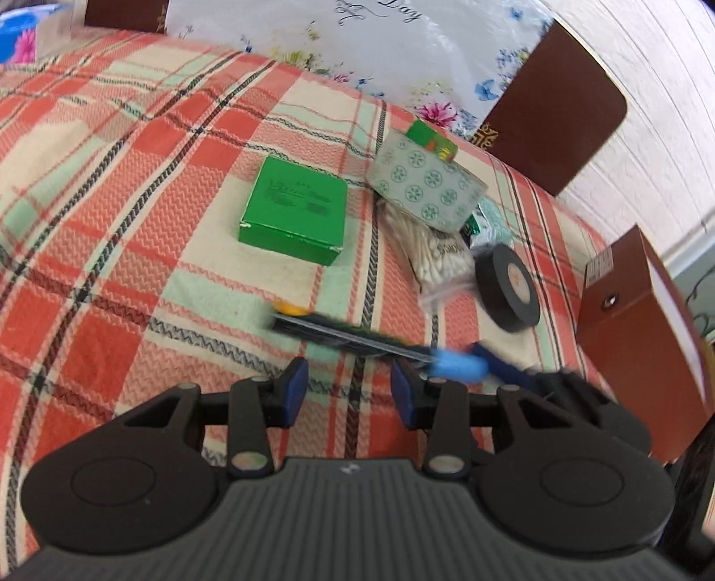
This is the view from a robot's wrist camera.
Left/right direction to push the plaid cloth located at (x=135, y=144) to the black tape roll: right.
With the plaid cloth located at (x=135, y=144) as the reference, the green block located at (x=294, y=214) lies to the right in the picture.
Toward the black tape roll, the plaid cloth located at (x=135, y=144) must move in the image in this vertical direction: down.
